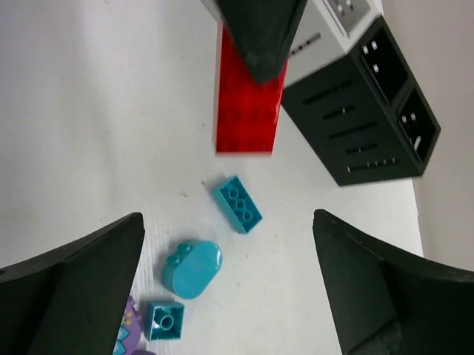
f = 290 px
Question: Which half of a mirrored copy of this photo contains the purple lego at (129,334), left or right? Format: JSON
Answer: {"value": "right"}

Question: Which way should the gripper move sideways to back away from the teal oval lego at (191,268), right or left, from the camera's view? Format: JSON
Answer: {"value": "right"}

